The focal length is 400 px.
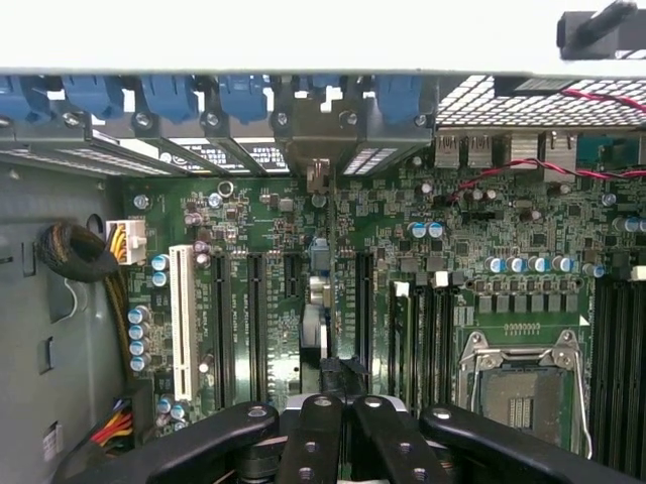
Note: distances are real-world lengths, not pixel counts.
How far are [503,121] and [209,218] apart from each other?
15.9 centimetres

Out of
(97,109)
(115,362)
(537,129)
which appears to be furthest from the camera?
(115,362)

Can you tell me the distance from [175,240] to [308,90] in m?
0.145

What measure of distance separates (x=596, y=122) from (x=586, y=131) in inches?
0.56

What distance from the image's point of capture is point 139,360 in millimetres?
224

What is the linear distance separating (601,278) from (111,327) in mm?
285

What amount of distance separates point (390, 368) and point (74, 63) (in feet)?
0.689

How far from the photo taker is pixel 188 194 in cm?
22.4

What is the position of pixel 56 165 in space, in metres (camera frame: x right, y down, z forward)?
(-0.111, -0.034, 0.164)

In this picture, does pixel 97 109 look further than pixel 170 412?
No

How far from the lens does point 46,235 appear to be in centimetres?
16.4

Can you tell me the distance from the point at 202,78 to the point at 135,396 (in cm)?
17.8

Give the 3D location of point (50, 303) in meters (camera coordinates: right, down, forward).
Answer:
(-0.119, 0.025, 0.173)

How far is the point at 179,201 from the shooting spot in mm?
224

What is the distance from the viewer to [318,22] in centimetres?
7.5

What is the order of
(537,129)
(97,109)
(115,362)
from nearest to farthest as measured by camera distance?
(97,109) < (537,129) < (115,362)

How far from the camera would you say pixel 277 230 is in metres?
0.228

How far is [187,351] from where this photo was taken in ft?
0.721

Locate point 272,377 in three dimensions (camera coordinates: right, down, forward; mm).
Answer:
(-29, 77, 232)

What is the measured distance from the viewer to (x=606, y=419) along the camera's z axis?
0.240 meters

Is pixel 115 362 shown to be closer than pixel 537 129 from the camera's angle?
No

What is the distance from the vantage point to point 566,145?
0.199 meters
